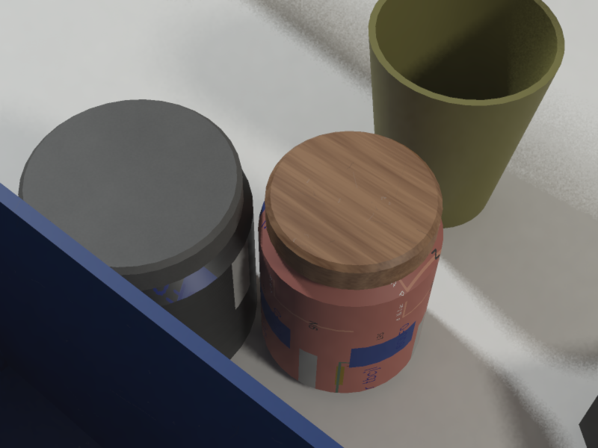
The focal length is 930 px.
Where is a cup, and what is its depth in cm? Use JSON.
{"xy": [462, 68], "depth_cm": 43.8}
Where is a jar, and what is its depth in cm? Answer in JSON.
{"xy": [156, 209], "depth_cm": 33.3}
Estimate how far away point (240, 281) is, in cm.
36.2
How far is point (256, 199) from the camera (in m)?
0.454
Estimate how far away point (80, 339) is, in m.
0.280
